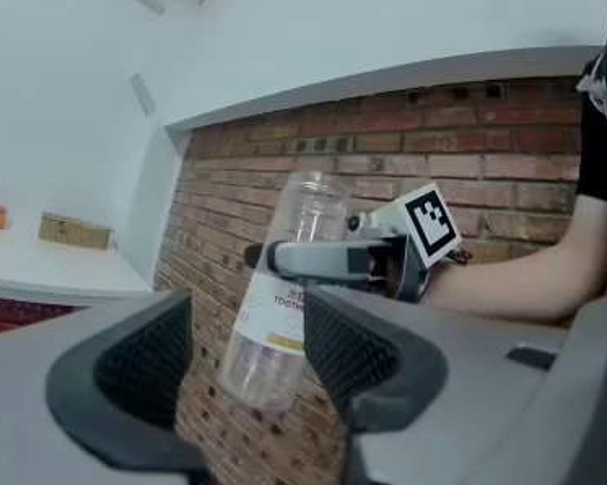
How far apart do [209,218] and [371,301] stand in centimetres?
89.2

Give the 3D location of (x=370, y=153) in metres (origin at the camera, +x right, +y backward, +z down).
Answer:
(0.167, -0.569, -0.206)

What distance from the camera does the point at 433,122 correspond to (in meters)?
0.49

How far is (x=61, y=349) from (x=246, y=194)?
781mm

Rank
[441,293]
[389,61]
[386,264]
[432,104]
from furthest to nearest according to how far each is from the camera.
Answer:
1. [432,104]
2. [389,61]
3. [441,293]
4. [386,264]

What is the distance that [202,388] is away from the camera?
0.83 metres

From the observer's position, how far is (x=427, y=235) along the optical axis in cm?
22.0

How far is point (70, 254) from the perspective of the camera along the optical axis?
67.7 cm

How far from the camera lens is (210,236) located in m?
0.88

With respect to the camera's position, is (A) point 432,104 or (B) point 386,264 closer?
(B) point 386,264

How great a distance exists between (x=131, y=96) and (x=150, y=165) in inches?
15.20

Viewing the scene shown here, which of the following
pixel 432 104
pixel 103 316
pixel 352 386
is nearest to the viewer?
pixel 103 316

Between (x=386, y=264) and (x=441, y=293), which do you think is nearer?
(x=386, y=264)

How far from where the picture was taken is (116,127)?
0.85 meters

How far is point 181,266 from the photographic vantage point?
0.97 metres

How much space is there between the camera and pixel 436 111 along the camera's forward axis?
1.580ft

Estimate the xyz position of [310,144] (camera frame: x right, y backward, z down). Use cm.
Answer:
(2.6, -66.3, -27.6)

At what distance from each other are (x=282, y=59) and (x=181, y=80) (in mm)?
679

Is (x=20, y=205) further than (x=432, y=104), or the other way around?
(x=20, y=205)

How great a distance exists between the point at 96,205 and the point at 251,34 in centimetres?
103.2

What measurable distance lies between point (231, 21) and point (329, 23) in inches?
21.99

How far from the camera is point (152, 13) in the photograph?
76.6cm

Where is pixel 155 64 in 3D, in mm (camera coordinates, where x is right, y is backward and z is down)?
(-677, -803, -817)
